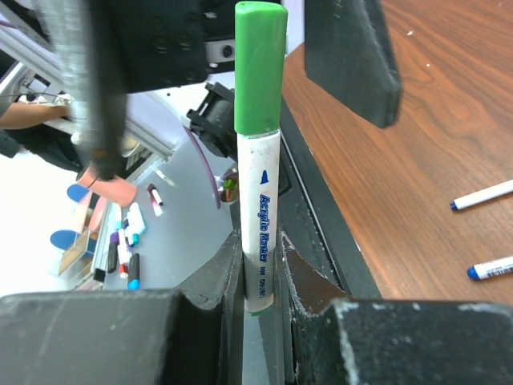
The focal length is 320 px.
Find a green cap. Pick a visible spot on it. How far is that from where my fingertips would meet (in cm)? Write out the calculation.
Where the fingertips would meet: at (259, 235), depth: about 14.9 cm
Green cap: at (260, 22), depth: about 6.8 cm
Forward = object depth - fingertip depth = 6.8 - 14.9 = -8.1 cm
Right of the fingertips: about 0.1 cm
Down from the fingertips: about -5.6 cm
Straight-line distance = sqrt(forward^2 + right^2 + down^2) = sqrt((-8.1)^2 + 0.1^2 + (-5.6)^2) = 9.8 cm
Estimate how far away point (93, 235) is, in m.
2.218
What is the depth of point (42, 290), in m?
2.107
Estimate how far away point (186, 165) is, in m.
0.719
